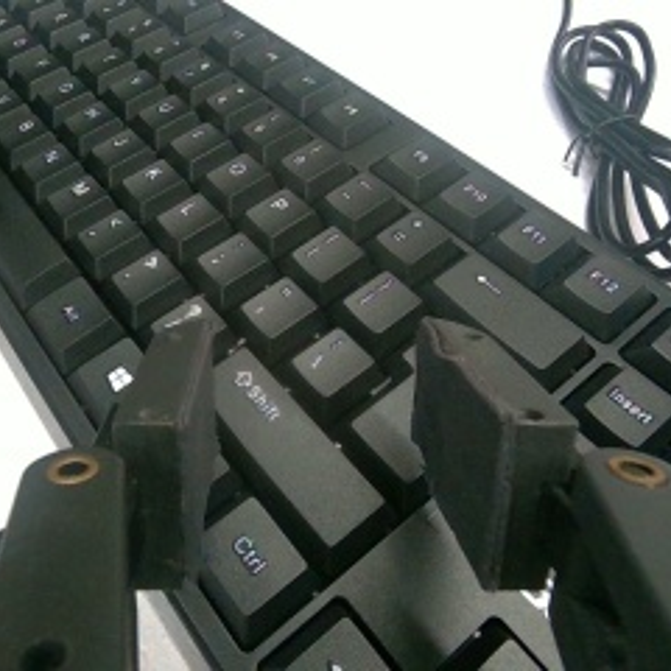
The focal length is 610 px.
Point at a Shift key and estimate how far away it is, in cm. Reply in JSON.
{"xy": [322, 499], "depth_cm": 11.5}
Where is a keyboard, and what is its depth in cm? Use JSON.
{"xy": [183, 183], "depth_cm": 16.7}
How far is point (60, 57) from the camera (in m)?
0.22
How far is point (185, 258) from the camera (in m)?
0.15
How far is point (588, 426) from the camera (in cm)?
11.9
